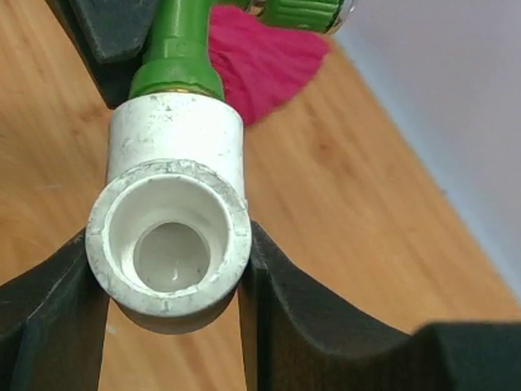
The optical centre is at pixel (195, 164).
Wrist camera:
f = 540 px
Query: Provide the 3D position vector of the fitting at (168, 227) in the camera's frame, axes x right, y down, z forward, in m.
Result: (-0.006, 0.015, 0.127)
